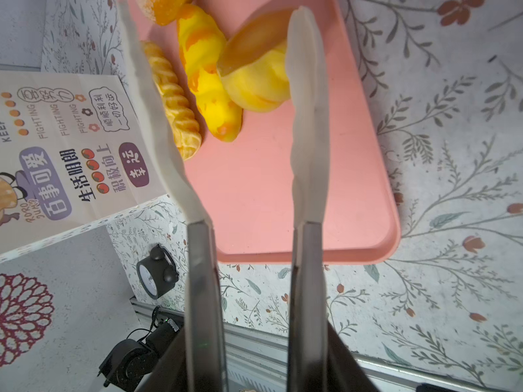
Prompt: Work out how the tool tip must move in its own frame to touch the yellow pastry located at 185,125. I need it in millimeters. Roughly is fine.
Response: left by 82 mm, up by 37 mm, forward by 201 mm

